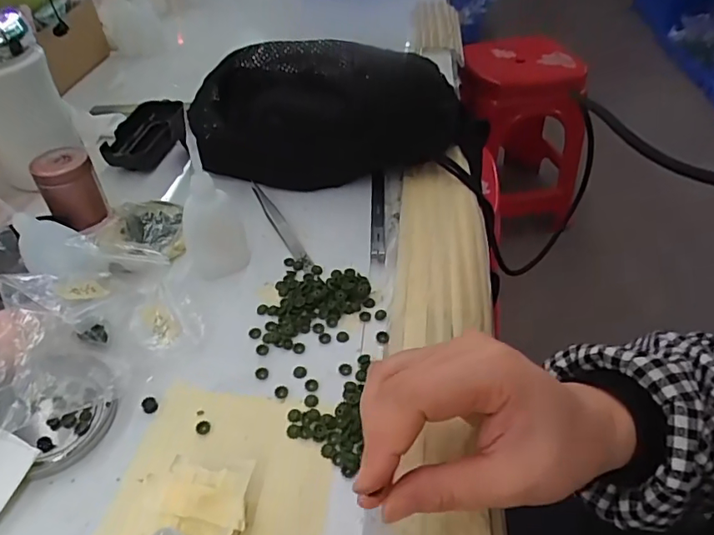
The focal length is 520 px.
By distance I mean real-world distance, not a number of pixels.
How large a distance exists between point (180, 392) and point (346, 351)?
106 mm

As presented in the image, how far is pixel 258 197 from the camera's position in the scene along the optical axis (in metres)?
0.451

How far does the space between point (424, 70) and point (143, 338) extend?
12.01 inches

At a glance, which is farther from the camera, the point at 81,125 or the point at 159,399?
the point at 81,125

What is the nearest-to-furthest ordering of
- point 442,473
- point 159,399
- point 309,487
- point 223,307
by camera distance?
1. point 442,473
2. point 309,487
3. point 159,399
4. point 223,307

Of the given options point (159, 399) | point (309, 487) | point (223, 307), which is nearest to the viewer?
point (309, 487)

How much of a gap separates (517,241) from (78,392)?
1.275 m

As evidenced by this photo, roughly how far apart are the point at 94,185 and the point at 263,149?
14.1 centimetres

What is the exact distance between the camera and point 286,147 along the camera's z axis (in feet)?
1.432

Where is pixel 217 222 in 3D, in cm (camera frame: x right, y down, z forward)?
(-10.0, -3.3, 36.4)

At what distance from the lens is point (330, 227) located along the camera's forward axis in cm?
42.7

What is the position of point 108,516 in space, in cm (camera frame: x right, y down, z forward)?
(-12.8, 12.9, 26.0)

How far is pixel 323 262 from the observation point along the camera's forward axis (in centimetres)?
39.7

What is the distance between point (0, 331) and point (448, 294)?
0.969 feet

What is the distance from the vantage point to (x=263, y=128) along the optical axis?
43.8 cm

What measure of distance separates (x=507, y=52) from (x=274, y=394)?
4.623 feet

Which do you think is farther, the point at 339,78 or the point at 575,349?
the point at 339,78

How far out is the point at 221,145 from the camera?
0.434 meters

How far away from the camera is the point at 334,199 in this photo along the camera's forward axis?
45.4 cm

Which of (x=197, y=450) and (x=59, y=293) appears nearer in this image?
(x=197, y=450)

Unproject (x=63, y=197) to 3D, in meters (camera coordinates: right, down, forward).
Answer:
(-0.235, -0.056, 0.397)

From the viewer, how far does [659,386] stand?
0.267 meters

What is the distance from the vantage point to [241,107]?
1.484 ft
